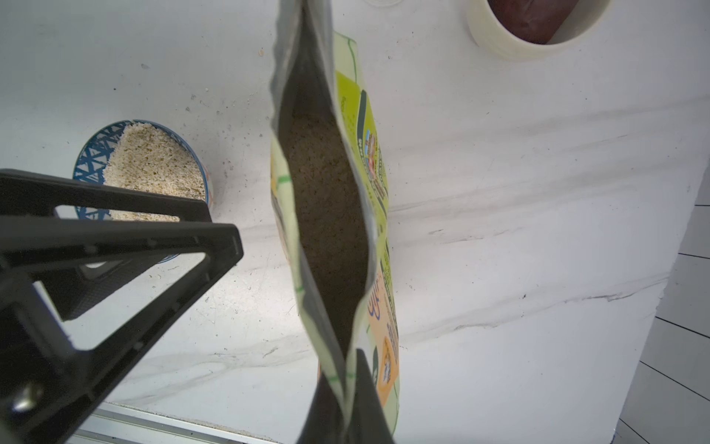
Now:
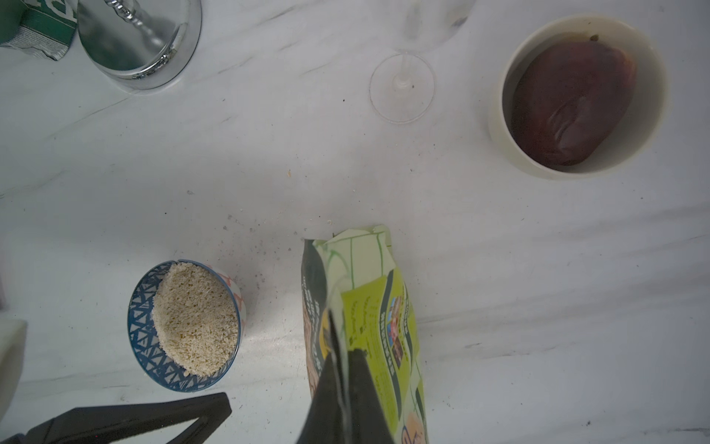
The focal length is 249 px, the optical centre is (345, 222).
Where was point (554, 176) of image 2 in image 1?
[521, 52]
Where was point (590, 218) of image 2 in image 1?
[544, 116]
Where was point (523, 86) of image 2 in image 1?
out of view
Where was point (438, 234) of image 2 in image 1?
[411, 125]
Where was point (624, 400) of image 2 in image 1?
[553, 275]
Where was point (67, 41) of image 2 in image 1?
out of view
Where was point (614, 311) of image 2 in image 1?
[554, 200]
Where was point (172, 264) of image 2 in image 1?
[126, 125]
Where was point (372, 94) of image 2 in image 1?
out of view
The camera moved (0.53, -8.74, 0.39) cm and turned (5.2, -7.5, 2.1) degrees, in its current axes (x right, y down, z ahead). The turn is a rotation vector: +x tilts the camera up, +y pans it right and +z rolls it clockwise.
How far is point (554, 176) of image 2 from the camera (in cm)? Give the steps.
Same point in image 1: (521, 52)
Lens distortion: small, but non-square pixels can throw off triangulation
Depth by eye ≈ 19.2 cm
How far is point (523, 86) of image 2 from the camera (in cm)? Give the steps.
Same point in image 1: out of view, so can't triangulate
Depth by eye ≈ 19.6 cm
